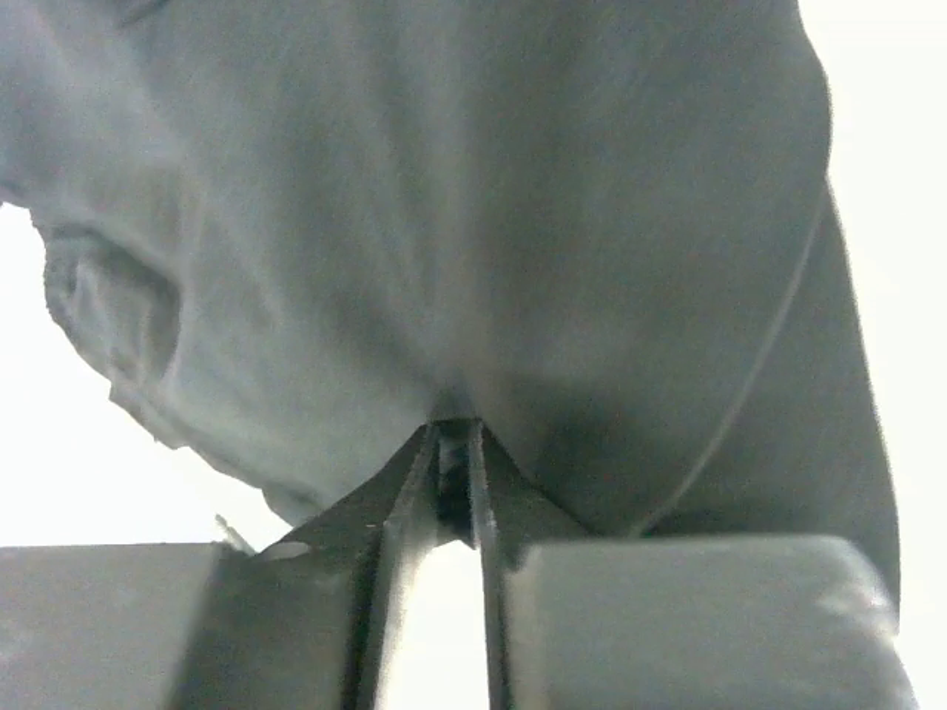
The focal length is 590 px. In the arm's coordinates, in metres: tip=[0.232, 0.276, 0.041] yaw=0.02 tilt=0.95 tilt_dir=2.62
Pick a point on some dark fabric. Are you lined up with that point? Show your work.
Dark fabric: pixel (336, 225)
Spot straight below the gripper: (455, 434)
Error right in the picture ≈ -0.044 m
Error up in the picture ≈ 0.047 m
Picture right, in the arm's axes = (cos(yaw), sin(yaw)) = (cos(0.02), sin(0.02)) = (1.000, 0.020)
Picture up, in the arm's axes = (-sin(yaw), cos(yaw)) = (-0.020, 1.000)
Move = error right × picture right + error up × picture up = -0.044 × (1.000, 0.020) + 0.047 × (-0.020, 1.000) = (-0.045, 0.046) m
Goal = tip + move = (0.232, 0.276) + (-0.045, 0.046) = (0.187, 0.322) m
Distance to move = √((-0.045)² + 0.046²) = 0.064 m
Lined up (within 0.02 m)? 0.064 ≥ 0.02, so no
